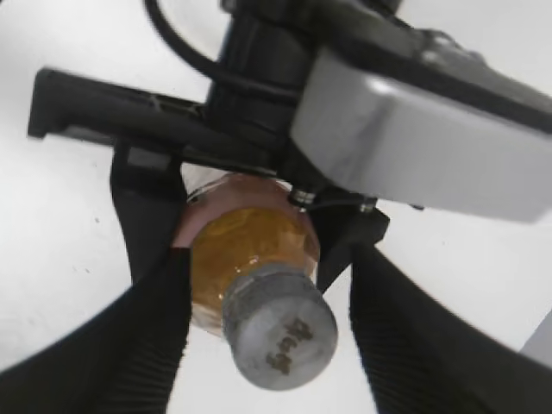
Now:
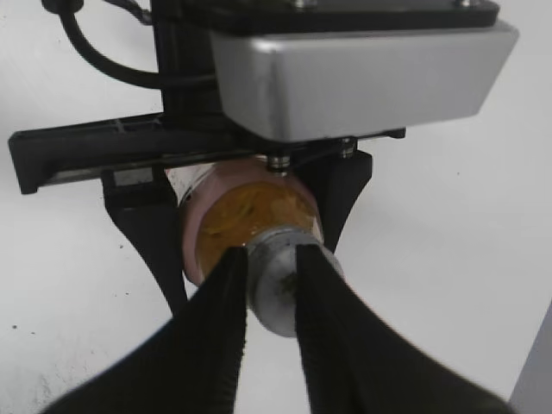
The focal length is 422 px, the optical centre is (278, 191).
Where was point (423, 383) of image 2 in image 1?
on the gripper
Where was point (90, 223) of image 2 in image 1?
[75, 189]
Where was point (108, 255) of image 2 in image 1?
[81, 226]
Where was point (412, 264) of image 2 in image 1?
hidden
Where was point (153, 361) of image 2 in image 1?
on the gripper
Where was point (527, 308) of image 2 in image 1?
hidden
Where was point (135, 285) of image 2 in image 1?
[98, 265]
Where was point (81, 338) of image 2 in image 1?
[23, 302]
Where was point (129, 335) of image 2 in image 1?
[74, 313]
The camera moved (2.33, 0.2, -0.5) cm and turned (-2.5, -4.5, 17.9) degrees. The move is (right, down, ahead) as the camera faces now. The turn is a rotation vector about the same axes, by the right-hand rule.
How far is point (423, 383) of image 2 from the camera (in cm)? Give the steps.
In image 1: it moves with the camera, so can't triangulate
Estimated depth: about 6.1 cm
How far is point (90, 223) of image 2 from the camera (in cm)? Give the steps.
In image 1: (75, 189)
Lens distortion: small
With the camera's turn undone = (75, 189) rotated by (2.5, 4.5, -17.9) degrees = (120, 227)
Disparity in x = 120 - 90 = 30 px
Pixels from centre = 120 - 278 = -158 px
Depth = (focal length * move right - pixels from centre * move ahead) / disparity = (422 * 2.33 - (-158) * (-0.5)) / 30 = (983.26 - 79) / 30 = 904.26 / 30 = 30.1 cm
